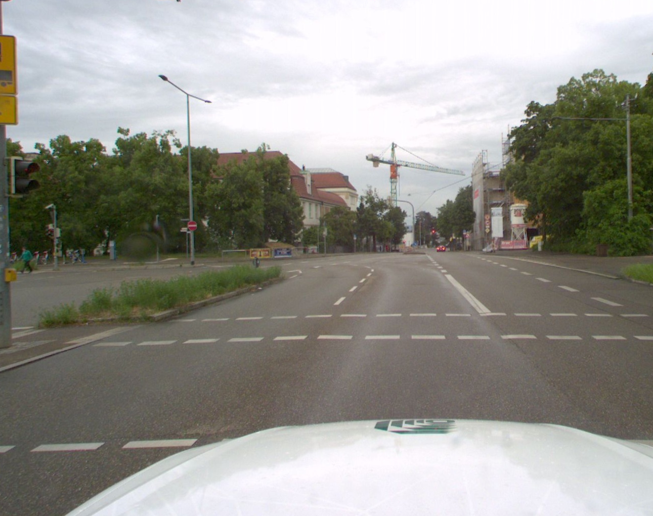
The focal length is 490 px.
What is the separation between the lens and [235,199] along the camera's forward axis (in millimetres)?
51477

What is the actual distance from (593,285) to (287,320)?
10390 millimetres

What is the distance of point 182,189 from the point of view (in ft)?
173

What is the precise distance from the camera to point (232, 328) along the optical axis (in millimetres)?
9190

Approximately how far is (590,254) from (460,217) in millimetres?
40588

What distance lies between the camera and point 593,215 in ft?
106

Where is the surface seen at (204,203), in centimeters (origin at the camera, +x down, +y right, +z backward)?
(-632, -1358, -5997)

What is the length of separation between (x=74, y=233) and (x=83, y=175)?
592 centimetres

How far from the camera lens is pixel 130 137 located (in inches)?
2477

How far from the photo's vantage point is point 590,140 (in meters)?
34.7

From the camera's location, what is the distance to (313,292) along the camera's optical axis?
14.5 metres

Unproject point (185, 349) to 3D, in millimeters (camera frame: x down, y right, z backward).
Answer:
(1272, -1900, -7466)

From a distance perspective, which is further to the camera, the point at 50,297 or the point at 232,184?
the point at 232,184

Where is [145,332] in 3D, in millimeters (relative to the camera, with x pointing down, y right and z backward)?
(1267, -3057, -9369)

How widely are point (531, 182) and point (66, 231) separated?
4423 cm

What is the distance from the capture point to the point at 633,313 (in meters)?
8.99

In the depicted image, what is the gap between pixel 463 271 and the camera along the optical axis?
2159 cm

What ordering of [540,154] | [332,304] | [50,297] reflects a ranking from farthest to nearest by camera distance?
[540,154] → [50,297] → [332,304]

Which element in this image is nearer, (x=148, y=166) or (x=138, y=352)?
(x=138, y=352)

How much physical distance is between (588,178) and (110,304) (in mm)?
33317

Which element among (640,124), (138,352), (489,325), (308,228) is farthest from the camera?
(308,228)

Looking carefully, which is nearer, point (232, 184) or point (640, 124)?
point (640, 124)

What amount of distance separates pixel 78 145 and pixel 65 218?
7663 mm
